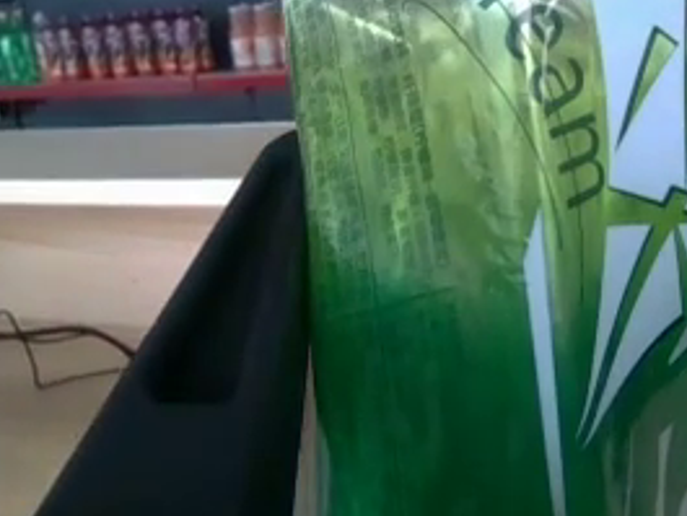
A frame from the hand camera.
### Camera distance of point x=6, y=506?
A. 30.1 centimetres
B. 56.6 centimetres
B.

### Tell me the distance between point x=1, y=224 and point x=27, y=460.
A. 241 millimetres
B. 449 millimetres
A.

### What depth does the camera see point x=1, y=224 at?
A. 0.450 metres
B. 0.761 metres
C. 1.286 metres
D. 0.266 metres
B.

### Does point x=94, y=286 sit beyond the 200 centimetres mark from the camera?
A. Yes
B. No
B.

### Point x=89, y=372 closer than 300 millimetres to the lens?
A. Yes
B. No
B.

